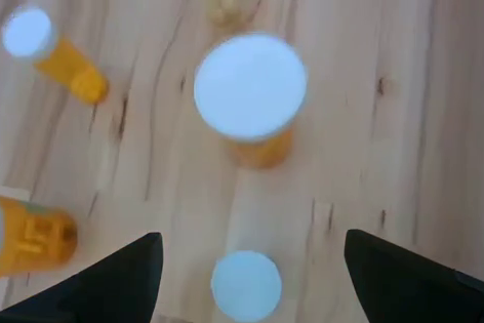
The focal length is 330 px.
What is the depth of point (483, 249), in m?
0.163
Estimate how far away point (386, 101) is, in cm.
18.4
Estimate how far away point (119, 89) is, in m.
0.214
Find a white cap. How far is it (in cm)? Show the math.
Location: (251, 76)
Edges: (217, 131), (283, 41)
Size in pixels = sqrt((283 - 217)^2 + (131 - 41)^2) = 112 px
Physical size ≈ 4.4 cm
Depth = focal length * physical size / size in pixels = 330 * 4.4 / 112 = 13.0 cm
